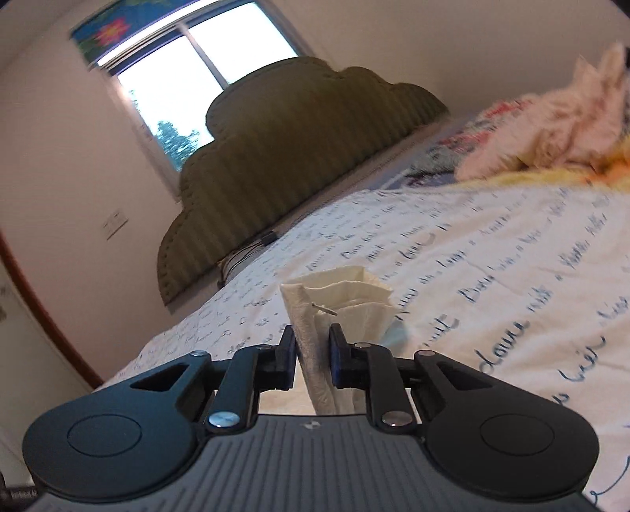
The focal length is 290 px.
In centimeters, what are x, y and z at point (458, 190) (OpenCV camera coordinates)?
(24.0, -12.3, 43.4)

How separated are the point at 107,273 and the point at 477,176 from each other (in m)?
1.656

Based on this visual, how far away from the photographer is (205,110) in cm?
136.7

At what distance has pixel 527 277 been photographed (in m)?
0.197

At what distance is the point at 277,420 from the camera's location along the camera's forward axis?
0.059 meters

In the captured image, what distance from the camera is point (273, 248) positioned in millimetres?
774

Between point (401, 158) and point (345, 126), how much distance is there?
0.544 metres

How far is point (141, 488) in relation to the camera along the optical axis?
1.30 inches

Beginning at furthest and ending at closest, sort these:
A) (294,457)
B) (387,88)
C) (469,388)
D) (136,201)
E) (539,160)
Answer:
(387,88), (136,201), (539,160), (469,388), (294,457)

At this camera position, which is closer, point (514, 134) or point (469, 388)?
point (469, 388)

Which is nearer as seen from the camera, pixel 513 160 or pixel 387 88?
pixel 513 160

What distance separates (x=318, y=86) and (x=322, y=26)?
0.481 metres

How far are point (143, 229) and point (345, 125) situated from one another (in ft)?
3.974

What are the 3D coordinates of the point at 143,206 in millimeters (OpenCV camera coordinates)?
(-876, -302, 1316)

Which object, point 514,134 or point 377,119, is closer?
point 514,134

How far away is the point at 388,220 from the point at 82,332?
68.76 inches

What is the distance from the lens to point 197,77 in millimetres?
1318

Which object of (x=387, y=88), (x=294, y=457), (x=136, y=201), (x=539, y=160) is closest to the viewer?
(x=294, y=457)

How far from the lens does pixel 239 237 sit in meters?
1.440

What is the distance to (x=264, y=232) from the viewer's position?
1.463 meters

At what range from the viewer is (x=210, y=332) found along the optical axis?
0.522 m

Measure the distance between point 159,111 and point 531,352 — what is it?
1.757 meters

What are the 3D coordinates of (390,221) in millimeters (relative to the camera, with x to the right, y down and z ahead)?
(127, -72, 471)
